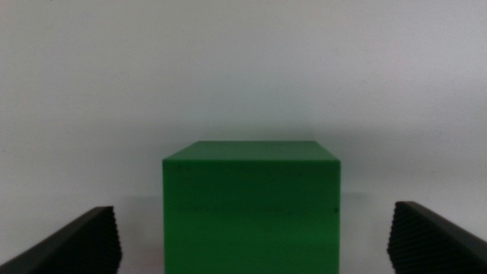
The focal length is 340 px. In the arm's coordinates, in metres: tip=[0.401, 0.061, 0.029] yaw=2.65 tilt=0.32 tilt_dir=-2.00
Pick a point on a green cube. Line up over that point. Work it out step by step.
Green cube: at (251, 205)
Where the gripper would land: (260, 231)
Gap right in the picture: about -0.003 m
Gap up in the picture: about 0.013 m
Picture right, in the arm's axes = (cos(yaw), sin(yaw)) = (cos(2.65), sin(2.65)) = (-0.882, 0.472)
Picture up, in the arm's axes = (-sin(yaw), cos(yaw)) = (-0.472, -0.882)
Move = gap right * picture right + gap up * picture up = -0.003 * (-0.882, 0.472) + 0.013 * (-0.472, -0.882) = (-0.003, -0.013) m
Goal = tip + move = (0.401, 0.061) + (-0.003, -0.013) = (0.398, 0.048) m
Length of the move = sqrt((-0.003)^2 + (-0.013)^2) = 0.013 m
Lined up to begin with (within 0.02 m)? 0.013 < 0.02, so yes
